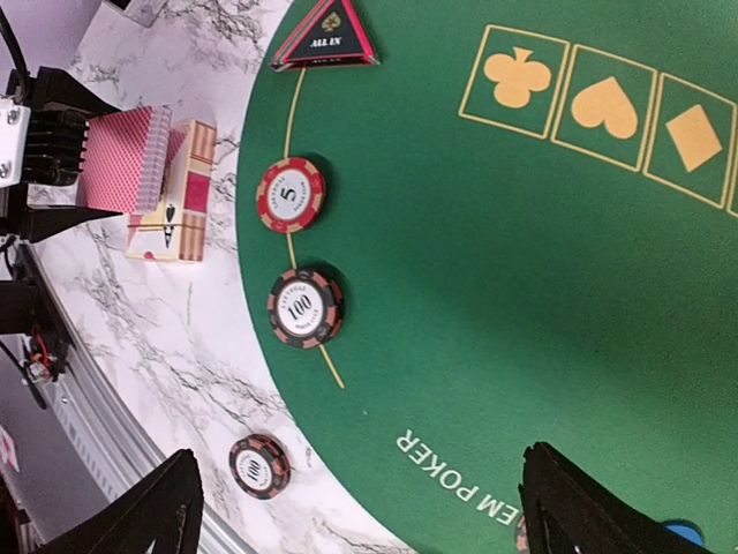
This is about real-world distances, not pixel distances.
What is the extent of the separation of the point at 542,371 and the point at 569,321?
2.4cm

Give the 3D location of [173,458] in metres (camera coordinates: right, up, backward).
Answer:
(-0.046, -0.045, -0.083)

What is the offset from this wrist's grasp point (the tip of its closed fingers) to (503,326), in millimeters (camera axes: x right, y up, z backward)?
(61, 29, -71)

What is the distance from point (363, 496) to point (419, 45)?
23.9cm

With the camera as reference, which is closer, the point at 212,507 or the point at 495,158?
the point at 495,158

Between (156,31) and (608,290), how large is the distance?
401 millimetres

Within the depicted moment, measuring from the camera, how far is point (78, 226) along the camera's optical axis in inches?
12.61

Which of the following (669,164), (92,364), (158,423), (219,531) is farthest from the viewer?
(92,364)

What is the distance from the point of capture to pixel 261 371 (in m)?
0.22

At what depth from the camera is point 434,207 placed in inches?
7.06

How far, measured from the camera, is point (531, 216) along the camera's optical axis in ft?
0.53

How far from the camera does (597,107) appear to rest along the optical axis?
0.15 metres

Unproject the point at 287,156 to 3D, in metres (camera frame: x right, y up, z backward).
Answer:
(-0.040, 0.066, -0.214)

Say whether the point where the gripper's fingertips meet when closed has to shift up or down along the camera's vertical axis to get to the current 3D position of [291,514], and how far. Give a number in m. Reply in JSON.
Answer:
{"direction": "down", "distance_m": 0.093}

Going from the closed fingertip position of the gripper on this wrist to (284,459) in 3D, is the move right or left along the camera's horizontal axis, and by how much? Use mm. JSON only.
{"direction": "left", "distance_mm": 45}

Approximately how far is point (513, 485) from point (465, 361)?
6.5cm

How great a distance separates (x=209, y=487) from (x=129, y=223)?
0.636ft

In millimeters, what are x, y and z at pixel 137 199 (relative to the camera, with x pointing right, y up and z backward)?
(-124, 42, -196)

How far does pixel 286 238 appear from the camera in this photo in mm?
212

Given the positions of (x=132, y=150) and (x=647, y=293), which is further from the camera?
(x=132, y=150)

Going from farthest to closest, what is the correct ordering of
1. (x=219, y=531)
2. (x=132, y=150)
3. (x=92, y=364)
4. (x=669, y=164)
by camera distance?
(x=92, y=364)
(x=219, y=531)
(x=132, y=150)
(x=669, y=164)

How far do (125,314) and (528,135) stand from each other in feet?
0.99

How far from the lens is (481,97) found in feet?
0.56

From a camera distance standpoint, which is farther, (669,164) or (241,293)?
(241,293)

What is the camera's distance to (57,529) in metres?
0.38

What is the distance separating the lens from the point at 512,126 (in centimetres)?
16.5

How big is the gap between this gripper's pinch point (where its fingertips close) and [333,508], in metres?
0.13
